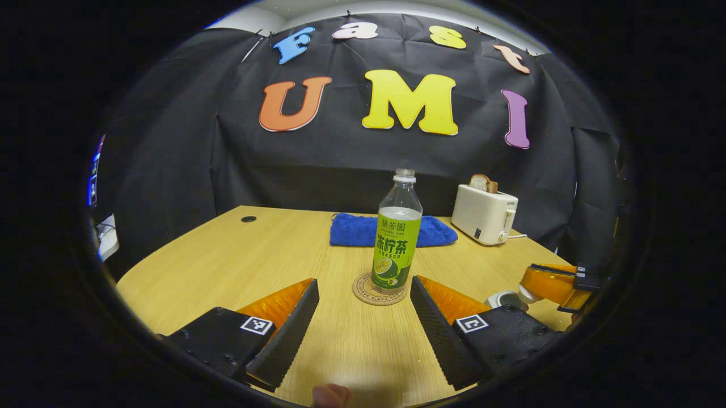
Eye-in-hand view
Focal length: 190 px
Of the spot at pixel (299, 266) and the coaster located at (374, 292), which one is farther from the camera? the spot at pixel (299, 266)
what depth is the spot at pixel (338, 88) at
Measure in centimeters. 52.2 centimeters
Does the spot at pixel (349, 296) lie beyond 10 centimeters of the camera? yes
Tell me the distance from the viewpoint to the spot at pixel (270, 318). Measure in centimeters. 7.6 centimeters
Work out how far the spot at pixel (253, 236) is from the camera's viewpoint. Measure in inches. 15.1 inches
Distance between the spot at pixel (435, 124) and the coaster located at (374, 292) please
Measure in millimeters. 588 millimeters
